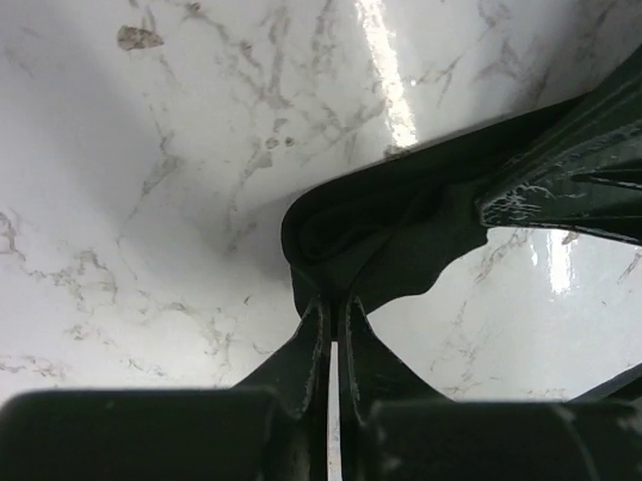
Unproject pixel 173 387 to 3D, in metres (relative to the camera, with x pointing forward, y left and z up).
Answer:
(0.194, 0.061, -0.061)

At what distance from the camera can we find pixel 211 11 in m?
0.124

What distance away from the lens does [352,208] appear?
0.159m

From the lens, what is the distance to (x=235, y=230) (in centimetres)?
15.9

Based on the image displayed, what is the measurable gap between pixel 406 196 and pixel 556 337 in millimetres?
146

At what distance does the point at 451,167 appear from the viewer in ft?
0.537

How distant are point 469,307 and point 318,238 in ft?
0.313

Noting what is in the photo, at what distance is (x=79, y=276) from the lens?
152 millimetres

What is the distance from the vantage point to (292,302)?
182 millimetres

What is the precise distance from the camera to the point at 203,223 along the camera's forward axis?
154 millimetres

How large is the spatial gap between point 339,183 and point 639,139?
9.0cm

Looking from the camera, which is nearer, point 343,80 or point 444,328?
point 343,80

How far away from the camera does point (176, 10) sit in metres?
0.121

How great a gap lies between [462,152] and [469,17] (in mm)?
43

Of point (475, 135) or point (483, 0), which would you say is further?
point (475, 135)

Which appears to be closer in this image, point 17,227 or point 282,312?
point 17,227

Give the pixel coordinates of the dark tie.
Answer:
[370, 240]

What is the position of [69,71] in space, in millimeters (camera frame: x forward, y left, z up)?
(122, 64, 43)
